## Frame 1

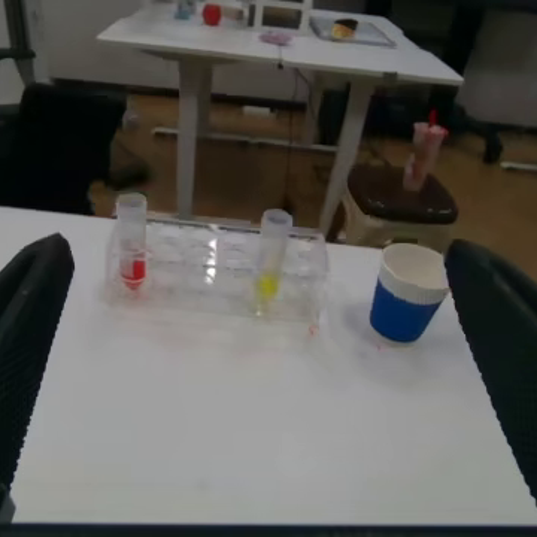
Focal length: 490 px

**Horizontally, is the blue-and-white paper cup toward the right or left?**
right

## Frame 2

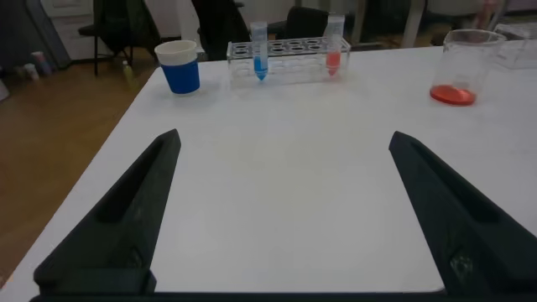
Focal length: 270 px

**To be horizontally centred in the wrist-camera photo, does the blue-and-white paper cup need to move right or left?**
right

